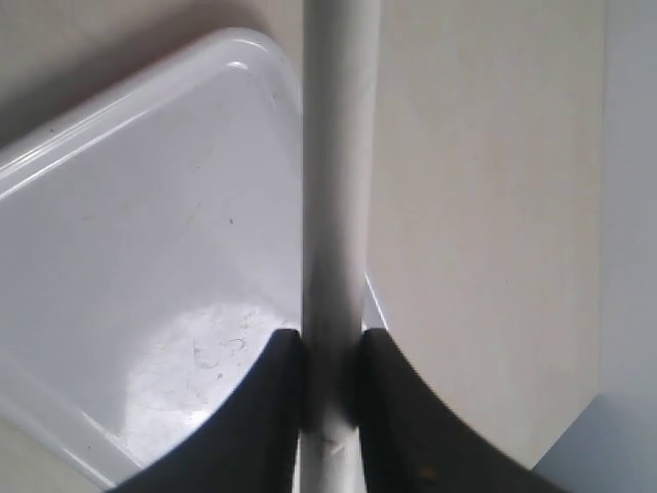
range to the spot at pixel (272,288) (centimeters): 30.8
closest between the spot at pixel (342,361) and the spot at pixel (601,283): spot at pixel (342,361)
point-to-point distance the spot at pixel (342,361)–the spot at pixel (272,288) (centimeters): 20.5
depth to the spot at pixel (513,473) (centimeters): 6.4
spatial distance the spot at pixel (47,313) to the spot at pixel (159,159) (centimeters): 8.7
greater camera distance (the spot at pixel (491,244), the spot at pixel (47,313)): spot at pixel (491,244)
Distance (the spot at pixel (491,244), the spot at pixel (513,473)) (centimeters): 39.8
